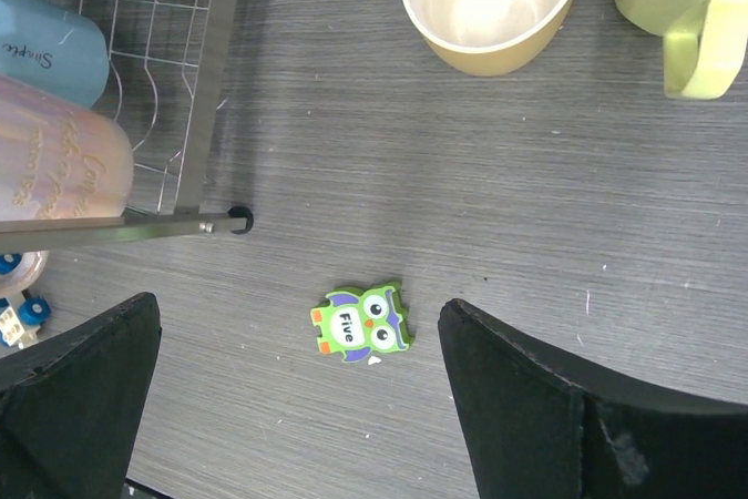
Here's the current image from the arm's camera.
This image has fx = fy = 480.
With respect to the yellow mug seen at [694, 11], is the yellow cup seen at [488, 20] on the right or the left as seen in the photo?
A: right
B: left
B
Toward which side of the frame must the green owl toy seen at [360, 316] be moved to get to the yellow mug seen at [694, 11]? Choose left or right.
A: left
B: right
B
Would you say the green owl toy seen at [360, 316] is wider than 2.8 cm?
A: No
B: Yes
B
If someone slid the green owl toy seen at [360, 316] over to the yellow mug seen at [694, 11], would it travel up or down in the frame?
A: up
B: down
A
